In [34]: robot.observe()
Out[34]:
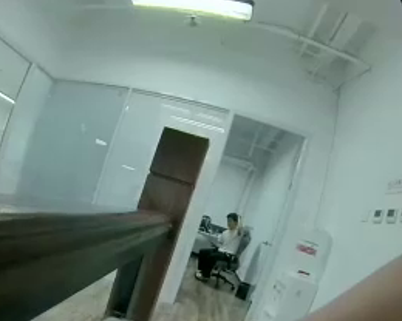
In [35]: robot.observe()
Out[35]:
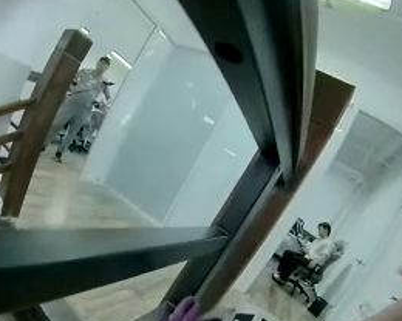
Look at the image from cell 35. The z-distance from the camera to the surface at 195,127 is 3.0 m.
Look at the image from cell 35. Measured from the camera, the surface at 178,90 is 3.2 m away.
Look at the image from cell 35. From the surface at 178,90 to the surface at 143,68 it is 0.6 m.
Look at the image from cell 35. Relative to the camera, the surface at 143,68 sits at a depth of 3.1 m.
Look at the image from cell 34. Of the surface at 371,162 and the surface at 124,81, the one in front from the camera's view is the surface at 371,162.
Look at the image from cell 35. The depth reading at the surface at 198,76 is 3.1 m.
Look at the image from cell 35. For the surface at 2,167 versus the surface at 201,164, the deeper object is the surface at 201,164.
